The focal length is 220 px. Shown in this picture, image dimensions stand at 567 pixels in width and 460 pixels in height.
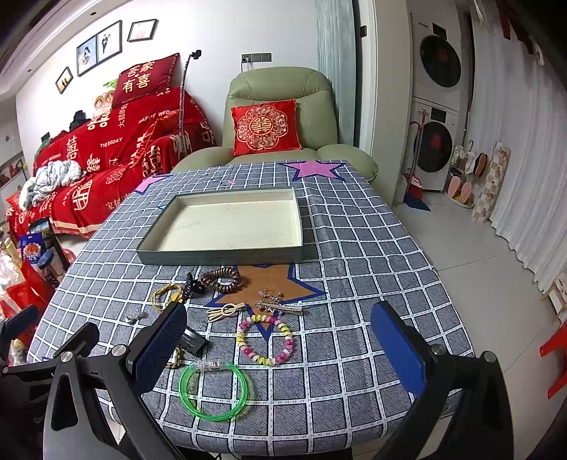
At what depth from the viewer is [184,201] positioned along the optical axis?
1.625 ft

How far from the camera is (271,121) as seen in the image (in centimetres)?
115.1

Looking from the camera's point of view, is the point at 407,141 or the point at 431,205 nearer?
the point at 407,141

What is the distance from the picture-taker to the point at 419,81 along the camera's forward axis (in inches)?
42.12

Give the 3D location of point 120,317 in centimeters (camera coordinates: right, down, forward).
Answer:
(-24.3, 11.8, 25.7)

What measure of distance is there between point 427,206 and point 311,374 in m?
1.938

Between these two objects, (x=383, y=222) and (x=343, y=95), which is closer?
(x=383, y=222)

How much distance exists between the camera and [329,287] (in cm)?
30.1

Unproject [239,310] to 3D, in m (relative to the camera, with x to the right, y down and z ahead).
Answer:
(-0.051, 0.091, 0.276)

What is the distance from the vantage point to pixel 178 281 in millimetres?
314

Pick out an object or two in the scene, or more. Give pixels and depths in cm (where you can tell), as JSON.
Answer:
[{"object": "wooden clip", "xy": [225, 311], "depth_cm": 27.3}, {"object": "brown coil band", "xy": [222, 278]}, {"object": "green ring", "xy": [213, 389]}, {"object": "silver clip", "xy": [280, 306], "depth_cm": 27.2}, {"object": "empty grey-green tray", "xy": [220, 257], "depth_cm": 32.9}, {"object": "pastel bead bracelet", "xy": [266, 340]}]

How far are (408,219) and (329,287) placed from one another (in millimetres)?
1470

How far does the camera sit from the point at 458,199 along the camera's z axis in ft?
5.180

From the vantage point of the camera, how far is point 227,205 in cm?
48.8

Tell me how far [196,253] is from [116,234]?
29.2 centimetres

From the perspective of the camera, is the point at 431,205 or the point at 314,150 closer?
the point at 314,150

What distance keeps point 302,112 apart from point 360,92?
0.450 m

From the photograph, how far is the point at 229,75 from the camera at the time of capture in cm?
145.1
